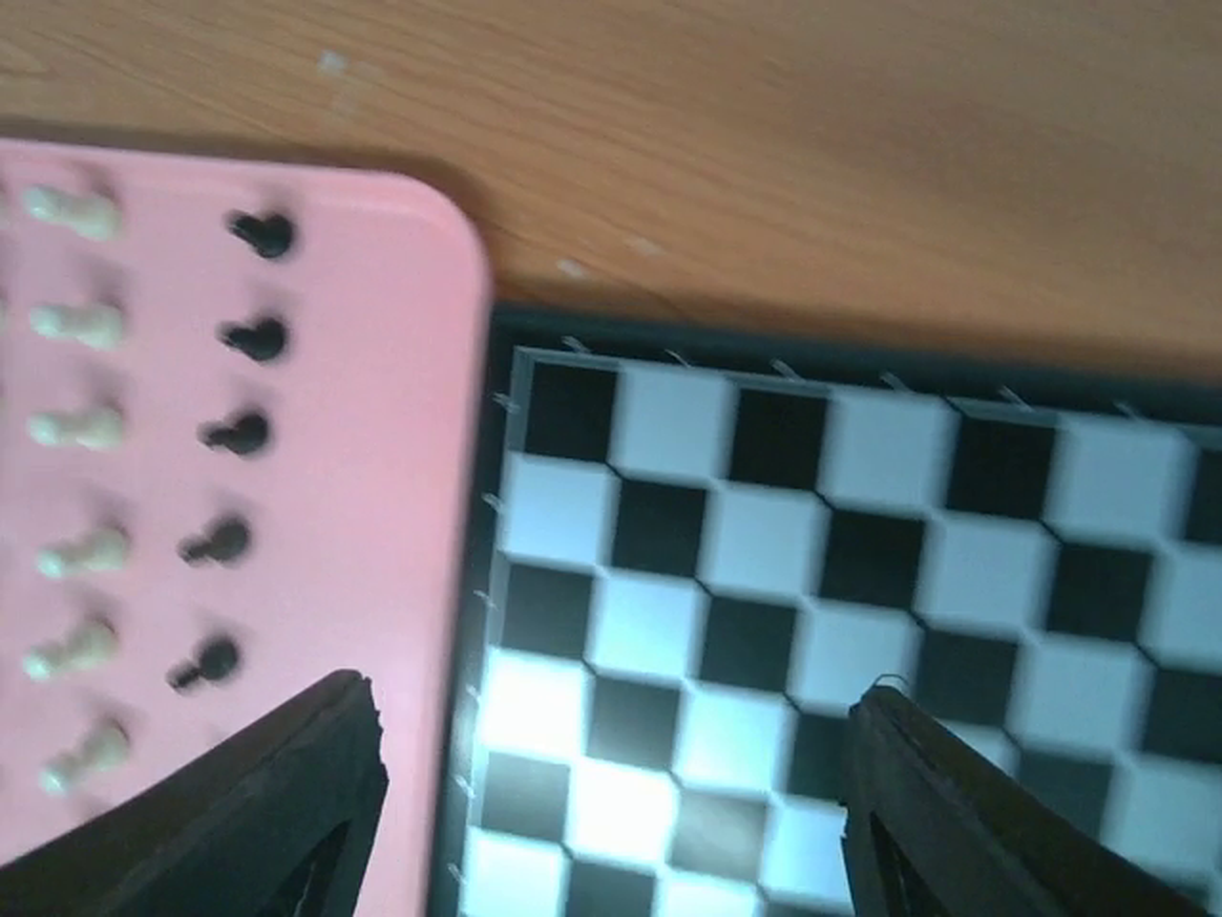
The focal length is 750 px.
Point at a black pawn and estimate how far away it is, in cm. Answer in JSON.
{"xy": [270, 234], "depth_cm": 24.3}
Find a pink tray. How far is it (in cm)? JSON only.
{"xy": [354, 497], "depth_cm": 25.7}
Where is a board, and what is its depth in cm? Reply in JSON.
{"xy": [732, 530], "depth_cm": 22.7}
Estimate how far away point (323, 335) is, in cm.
25.3
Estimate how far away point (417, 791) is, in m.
0.26
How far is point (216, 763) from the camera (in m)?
0.07
